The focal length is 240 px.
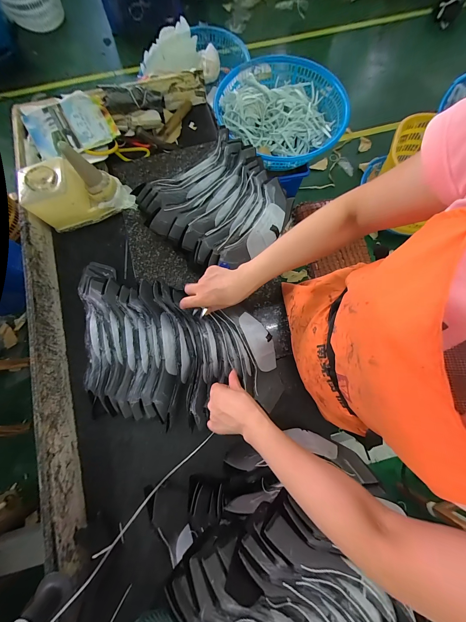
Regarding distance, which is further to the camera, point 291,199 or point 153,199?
point 291,199

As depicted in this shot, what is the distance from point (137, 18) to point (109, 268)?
2.31 meters

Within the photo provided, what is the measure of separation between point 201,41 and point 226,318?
149.9cm

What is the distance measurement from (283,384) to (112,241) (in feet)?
1.87

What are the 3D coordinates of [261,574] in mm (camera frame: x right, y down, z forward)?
(38, 353, 325)

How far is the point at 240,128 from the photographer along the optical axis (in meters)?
0.97

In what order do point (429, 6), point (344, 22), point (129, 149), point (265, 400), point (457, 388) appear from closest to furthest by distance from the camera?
point (457, 388)
point (265, 400)
point (129, 149)
point (429, 6)
point (344, 22)

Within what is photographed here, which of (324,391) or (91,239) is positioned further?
(91,239)

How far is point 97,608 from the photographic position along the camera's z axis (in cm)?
43.5

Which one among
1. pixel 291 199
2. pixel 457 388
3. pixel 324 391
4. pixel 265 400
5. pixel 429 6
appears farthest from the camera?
pixel 429 6

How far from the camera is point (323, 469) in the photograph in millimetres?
317

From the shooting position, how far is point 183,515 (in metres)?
0.48

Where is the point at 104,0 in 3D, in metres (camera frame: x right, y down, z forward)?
(-0.844, -2.040, 1.597)

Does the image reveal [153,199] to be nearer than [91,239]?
Yes

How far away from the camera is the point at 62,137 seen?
623 mm

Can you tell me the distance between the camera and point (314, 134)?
988mm

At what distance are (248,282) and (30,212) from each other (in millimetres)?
552

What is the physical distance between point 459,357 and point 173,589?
529 millimetres

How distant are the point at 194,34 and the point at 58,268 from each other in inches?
52.62

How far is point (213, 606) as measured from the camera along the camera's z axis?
1.005 feet

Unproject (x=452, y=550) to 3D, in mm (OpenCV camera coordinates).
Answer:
(194, 212, 215)

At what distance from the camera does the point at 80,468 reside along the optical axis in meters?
0.52

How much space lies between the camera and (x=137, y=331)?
50.8 cm
